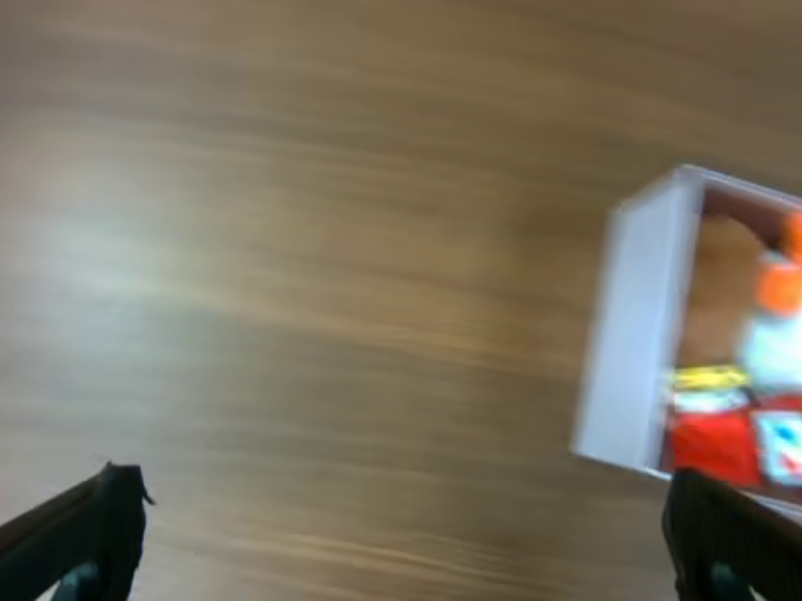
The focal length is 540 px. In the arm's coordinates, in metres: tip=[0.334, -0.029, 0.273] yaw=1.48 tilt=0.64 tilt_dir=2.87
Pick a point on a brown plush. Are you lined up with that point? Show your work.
Brown plush: pixel (729, 249)
Spot straight below the gripper: (351, 422)
Gap right in the image ≈ 0.232 m
Gap up in the image ≈ 0.111 m
Image right, in the arm's axes = (cos(yaw), sin(yaw)) = (cos(1.48), sin(1.48)) = (0.091, 0.996)
Image up, in the arm's axes = (-sin(yaw), cos(yaw)) = (-0.996, 0.091)
Move = gap right × image right + gap up × image up = 0.232 × (0.091, 0.996) + 0.111 × (-0.996, 0.091) = (-0.089, 0.241) m
Target = tip + move = (0.334, -0.029) + (-0.089, 0.241) = (0.245, 0.212) m
Length of the move = √((-0.089)² + 0.241²) = 0.257 m
Lined up (within 0.02 m)? 0.257 ≥ 0.02, so no
